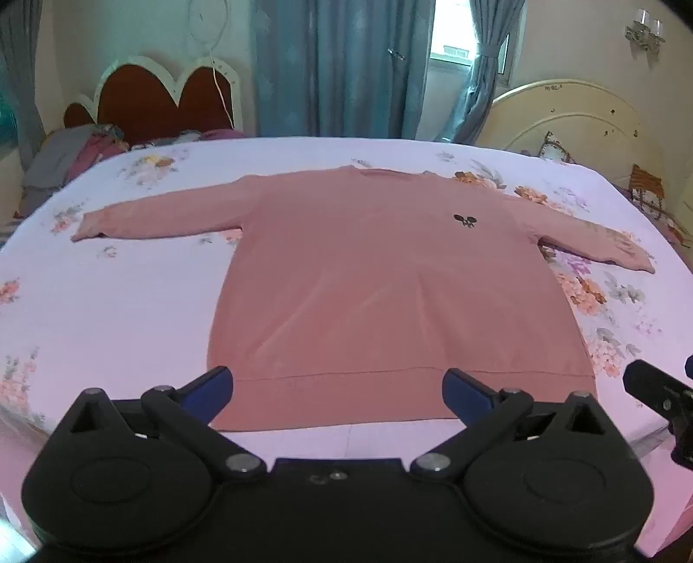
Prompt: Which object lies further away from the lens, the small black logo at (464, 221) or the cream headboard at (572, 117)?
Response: the cream headboard

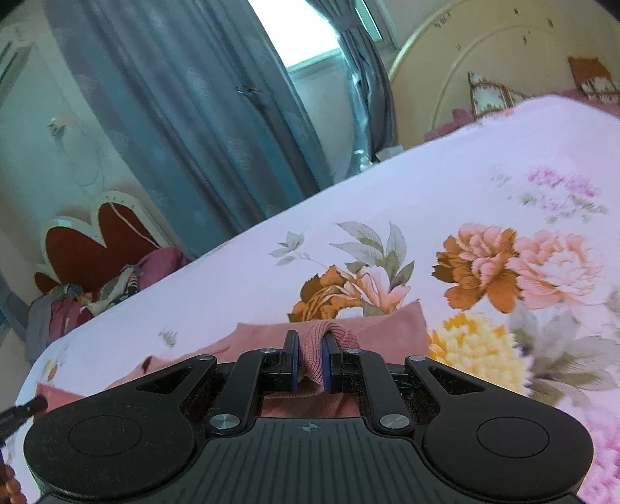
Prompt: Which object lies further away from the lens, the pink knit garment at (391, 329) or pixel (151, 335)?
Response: pixel (151, 335)

